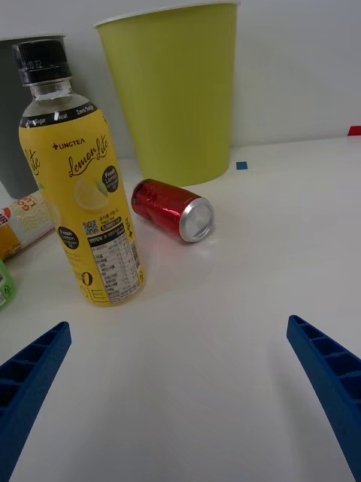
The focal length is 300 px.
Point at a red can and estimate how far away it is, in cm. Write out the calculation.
Location: (172, 209)
Edges: (162, 231), (183, 188)
Size in pixels = sqrt((183 - 162)**2 + (231 - 188)**2) = 48 px
True size ~ 5.7 cm
Depth = focal length * true size / size in pixels = 300 * 5.7 / 48 = 35.6 cm
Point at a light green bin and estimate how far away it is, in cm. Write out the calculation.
Location: (177, 90)
Edges: (165, 9), (190, 185)
Size in pixels = sqrt((190 - 165)**2 + (185 - 9)**2) = 178 px
True size ~ 22.9 cm
Depth = focal length * true size / size in pixels = 300 * 22.9 / 178 = 38.6 cm
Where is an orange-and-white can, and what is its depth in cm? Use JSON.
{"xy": [22, 221], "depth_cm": 35.6}
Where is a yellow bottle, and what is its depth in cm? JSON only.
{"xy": [80, 177], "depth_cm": 20.2}
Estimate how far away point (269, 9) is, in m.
0.473
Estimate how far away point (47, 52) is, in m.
0.176
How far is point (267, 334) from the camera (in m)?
0.229
